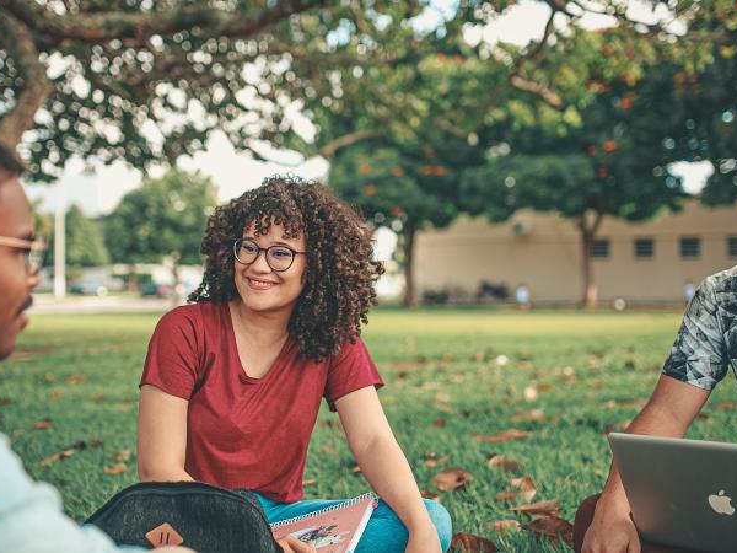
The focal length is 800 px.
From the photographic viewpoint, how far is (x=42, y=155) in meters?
10.00

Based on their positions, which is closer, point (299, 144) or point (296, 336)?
point (296, 336)

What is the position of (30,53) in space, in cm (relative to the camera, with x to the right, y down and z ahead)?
(-303, -200, 696)

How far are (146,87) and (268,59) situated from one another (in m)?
2.13

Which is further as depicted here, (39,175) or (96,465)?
(39,175)

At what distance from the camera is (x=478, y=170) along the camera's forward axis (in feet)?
98.3

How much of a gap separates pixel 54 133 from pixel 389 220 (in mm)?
23345

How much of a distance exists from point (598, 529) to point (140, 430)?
1.48 meters

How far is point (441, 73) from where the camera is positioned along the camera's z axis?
12574mm

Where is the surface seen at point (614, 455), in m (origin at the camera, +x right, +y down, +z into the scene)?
(0.72, 0.52, 2.39)

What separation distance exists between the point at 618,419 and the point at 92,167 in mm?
7879

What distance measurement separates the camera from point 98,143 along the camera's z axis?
10.2 metres

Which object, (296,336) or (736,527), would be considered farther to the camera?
(296,336)

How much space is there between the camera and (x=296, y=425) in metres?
2.69

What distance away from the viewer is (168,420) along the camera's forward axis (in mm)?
2490

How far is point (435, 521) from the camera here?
8.94 feet

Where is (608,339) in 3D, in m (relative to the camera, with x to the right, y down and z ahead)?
(4.12, 1.09, 14.02)

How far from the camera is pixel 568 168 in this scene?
28200mm

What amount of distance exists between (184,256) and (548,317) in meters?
35.4

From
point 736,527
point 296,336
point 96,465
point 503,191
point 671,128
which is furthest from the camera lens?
point 503,191

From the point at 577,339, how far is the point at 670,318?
881 centimetres

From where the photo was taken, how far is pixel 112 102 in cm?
991

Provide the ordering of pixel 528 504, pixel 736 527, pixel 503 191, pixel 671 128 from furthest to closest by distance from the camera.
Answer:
pixel 503 191 → pixel 671 128 → pixel 528 504 → pixel 736 527
